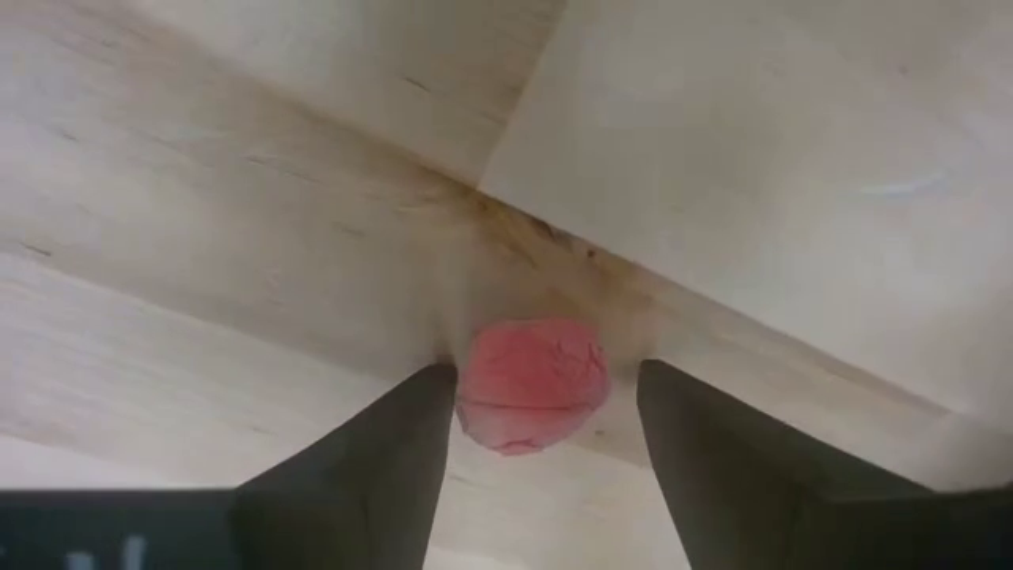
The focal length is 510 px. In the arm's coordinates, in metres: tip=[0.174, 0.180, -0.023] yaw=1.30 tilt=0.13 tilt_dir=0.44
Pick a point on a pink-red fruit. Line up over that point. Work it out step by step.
Pink-red fruit: at (535, 393)
Going straight down, the gripper lands at: (551, 374)
Offset right in the picture ≈ -0.006 m
Offset up in the picture ≈ 0.008 m (measured parallel to the ground, though from here the point appears below the landing spot)
Picture right, in the arm's axes = (cos(yaw), sin(yaw)) = (cos(1.30), sin(1.30)) = (0.267, 0.964)
Picture up, in the arm's axes = (-sin(yaw), cos(yaw)) = (-0.964, 0.267)
Move = offset right × picture right + offset up × picture up = -0.006 × (0.267, 0.964) + 0.008 × (-0.964, 0.267) = (-0.009, -0.004) m
Target = tip + move = (0.174, 0.180) + (-0.009, -0.004) = (0.165, 0.176) m
Length of the move = √((-0.009)² + (-0.004)²) = 0.010 m
Lined up before moving (within 0.02 m)? 0.010 < 0.02, so yes
